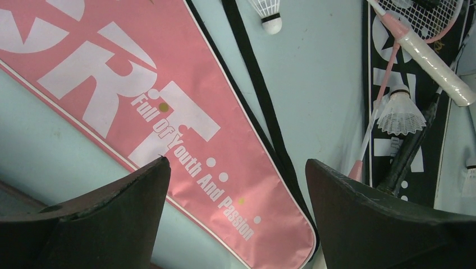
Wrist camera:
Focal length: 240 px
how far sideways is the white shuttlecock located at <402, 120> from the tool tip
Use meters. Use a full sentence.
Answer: Centering the tool tip on the white shuttlecock located at <402, 120> calls for a sideways translation of 0.272 m to the right.
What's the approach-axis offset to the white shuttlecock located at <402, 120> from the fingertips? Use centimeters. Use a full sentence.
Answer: Counting only the direction the gripper points, the white shuttlecock located at <402, 120> is ahead of the jaw tips by 18.8 cm.
